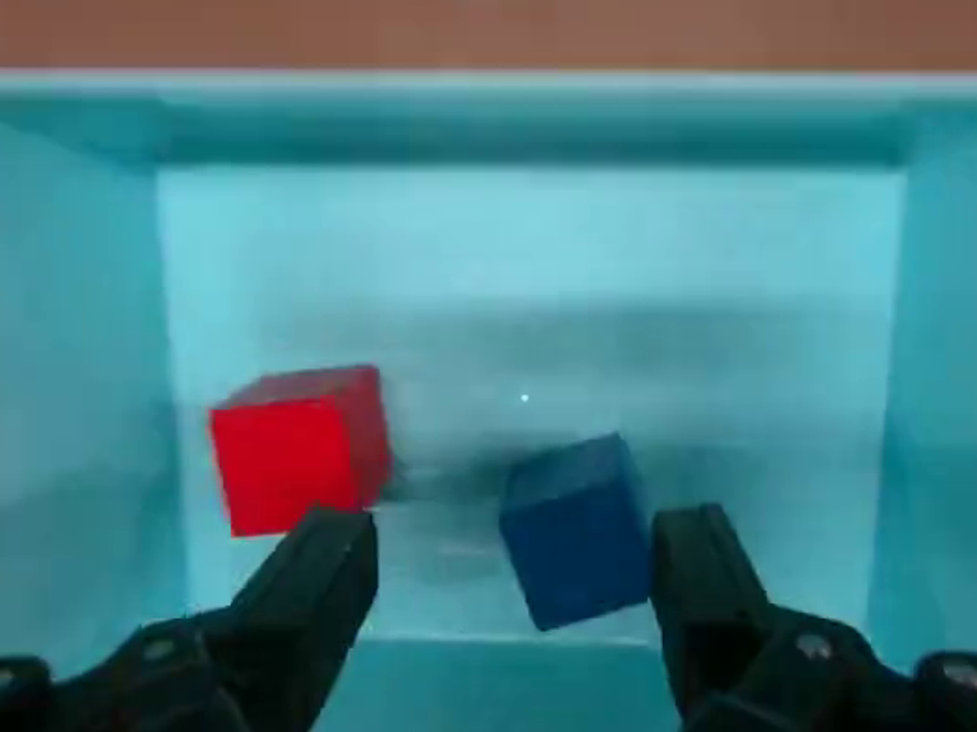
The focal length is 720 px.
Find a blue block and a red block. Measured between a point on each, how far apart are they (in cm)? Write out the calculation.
Blue block: at (572, 515), depth: about 24.9 cm
Red block: at (300, 438), depth: about 24.9 cm
Difference across the image: about 9.8 cm
Depth difference = 24.9 - 24.9 = 0.0 cm
Total distance = sqrt(difference across the image^2 + depth difference^2) = sqrt(9.8^2 + 0.0^2) = 9.8 cm
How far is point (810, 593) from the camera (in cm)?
31.0
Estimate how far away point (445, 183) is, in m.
0.285
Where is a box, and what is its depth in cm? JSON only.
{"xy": [816, 285], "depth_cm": 28.8}
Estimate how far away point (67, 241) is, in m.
0.243
